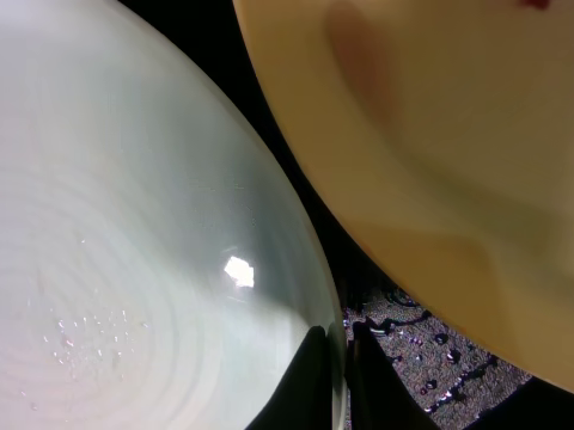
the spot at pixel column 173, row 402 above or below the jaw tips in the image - below
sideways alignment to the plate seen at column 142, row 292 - 5.0 cm to the left
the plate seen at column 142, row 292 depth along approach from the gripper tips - 1.3 cm
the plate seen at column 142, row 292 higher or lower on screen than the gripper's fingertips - higher
